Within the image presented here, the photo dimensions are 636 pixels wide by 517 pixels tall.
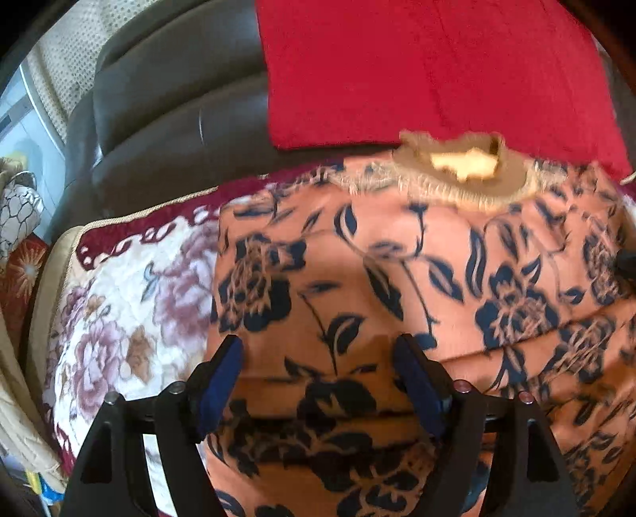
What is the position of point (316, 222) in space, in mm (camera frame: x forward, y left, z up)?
(162, 1, 33)

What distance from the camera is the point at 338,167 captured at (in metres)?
0.22

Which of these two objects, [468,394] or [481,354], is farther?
[481,354]

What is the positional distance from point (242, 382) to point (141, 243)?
29.4cm

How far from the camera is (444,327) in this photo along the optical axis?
11.0 cm

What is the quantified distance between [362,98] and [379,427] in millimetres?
345

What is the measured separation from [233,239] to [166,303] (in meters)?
0.10

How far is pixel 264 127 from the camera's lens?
28.3 centimetres

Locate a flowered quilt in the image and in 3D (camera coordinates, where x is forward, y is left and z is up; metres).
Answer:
(131, 286), at (0.231, 0.225, -0.017)

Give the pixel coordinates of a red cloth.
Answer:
(417, 71)

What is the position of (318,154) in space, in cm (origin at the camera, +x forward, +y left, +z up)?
(29.6, -0.1, 15.6)

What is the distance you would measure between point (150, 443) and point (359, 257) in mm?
208

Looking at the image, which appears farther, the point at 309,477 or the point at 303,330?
the point at 303,330

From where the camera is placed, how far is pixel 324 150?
294 mm

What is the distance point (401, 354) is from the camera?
0.320 feet

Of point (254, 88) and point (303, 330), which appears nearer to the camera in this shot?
point (303, 330)

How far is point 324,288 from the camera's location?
131mm

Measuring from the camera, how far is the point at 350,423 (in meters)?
0.09

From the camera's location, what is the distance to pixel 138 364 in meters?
0.17
